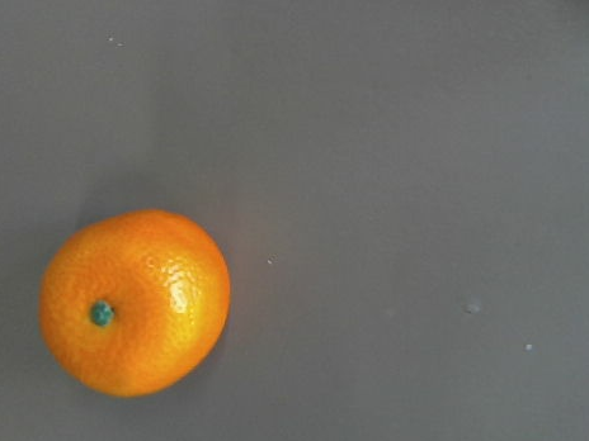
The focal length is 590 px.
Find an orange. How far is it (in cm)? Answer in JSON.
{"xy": [136, 287], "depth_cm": 21.6}
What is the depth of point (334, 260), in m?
0.261
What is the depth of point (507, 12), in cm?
25.2
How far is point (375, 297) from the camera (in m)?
0.259
